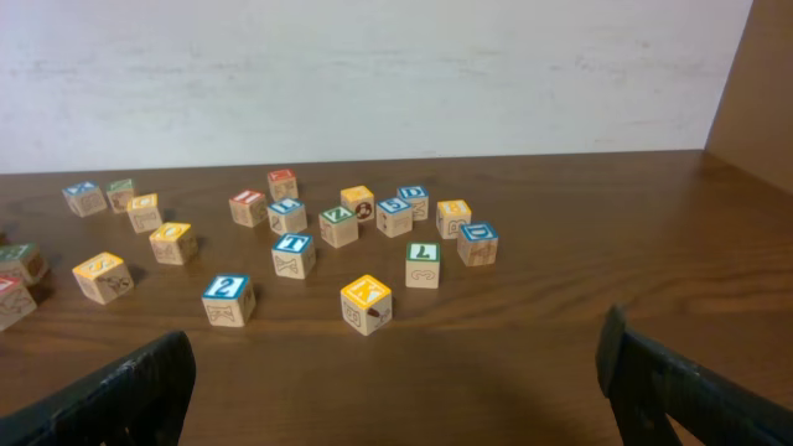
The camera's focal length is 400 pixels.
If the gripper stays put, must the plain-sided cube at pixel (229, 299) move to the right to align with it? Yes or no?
yes

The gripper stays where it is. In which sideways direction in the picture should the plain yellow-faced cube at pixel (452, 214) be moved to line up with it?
left

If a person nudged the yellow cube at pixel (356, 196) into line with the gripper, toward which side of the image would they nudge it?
right

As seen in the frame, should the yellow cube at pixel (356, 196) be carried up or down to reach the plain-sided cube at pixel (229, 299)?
down

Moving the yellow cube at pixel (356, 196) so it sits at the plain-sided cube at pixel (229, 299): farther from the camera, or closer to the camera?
closer

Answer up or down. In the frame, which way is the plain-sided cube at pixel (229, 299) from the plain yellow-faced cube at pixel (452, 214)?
down

